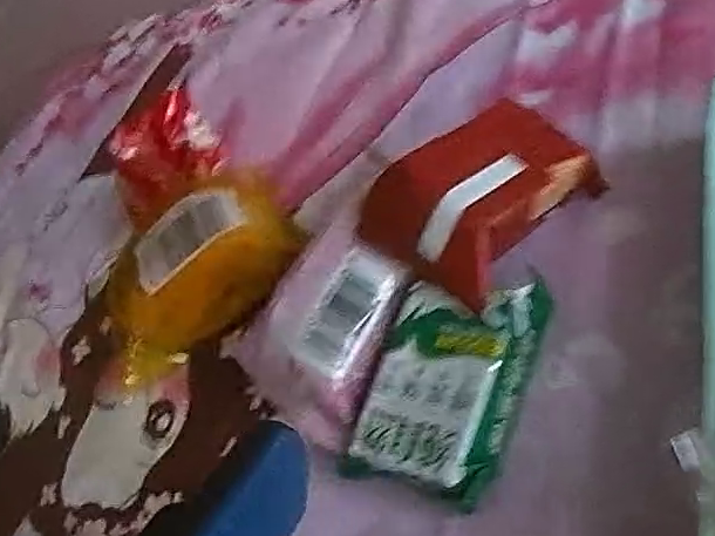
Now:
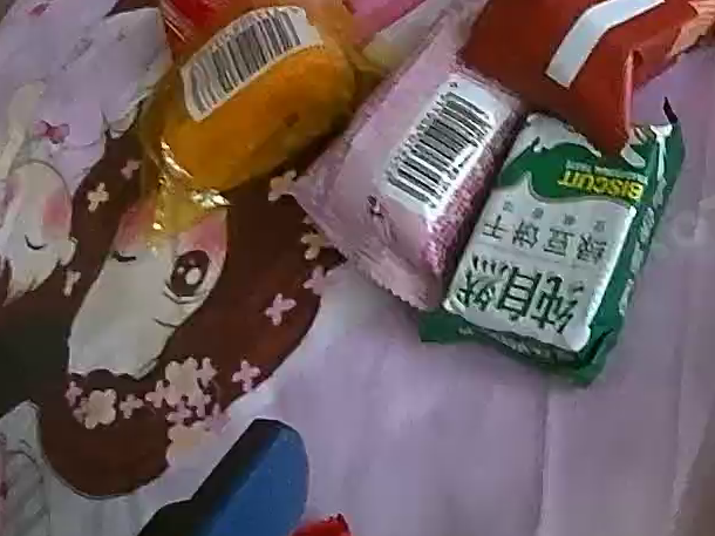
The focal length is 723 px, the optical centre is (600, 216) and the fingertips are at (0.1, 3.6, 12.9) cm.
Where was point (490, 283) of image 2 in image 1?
[384, 431]
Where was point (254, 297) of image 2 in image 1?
[213, 439]
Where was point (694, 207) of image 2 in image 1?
[561, 351]
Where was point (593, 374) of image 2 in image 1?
[473, 504]
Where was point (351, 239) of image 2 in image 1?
[280, 394]
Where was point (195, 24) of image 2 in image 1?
[147, 200]
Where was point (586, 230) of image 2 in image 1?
[458, 384]
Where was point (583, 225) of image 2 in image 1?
[455, 380]
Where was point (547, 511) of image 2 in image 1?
out of view
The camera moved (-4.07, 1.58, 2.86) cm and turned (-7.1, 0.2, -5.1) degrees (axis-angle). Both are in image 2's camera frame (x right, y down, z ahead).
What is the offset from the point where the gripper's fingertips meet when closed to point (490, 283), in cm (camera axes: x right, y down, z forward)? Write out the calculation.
Match in image 1: (384, 431)
Lens distortion: too large to triangulate
Estimated depth ≈ 17.4 cm
Right of the camera = (x - centre x) * depth / focal length = (490 - 600) * 17.4 / 723 = -2.6 cm
Down from the camera = (y - centre y) * depth / focal length = (283 - 216) * 17.4 / 723 = 1.6 cm
Offset = (right, down, depth) - fingertips = (-2.6, 1.6, 17.4) - (0.1, 3.6, 12.9) = (-2.7, -2.0, 4.5) cm
Is that point where the fingertips would close? no
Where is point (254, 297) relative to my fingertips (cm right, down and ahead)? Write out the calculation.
Match in image 1: (213, 439)
Lens distortion: too large to triangulate
Estimated depth ≈ 21.3 cm
Right of the camera ≈ -11.1 cm
Down from the camera ≈ 2.6 cm
Offset = (right, down, depth) - fingertips = (-11.1, 2.6, 21.3) - (0.1, 3.6, 12.9) = (-11.2, -1.0, 8.4) cm
Is that point where the fingertips would close? no
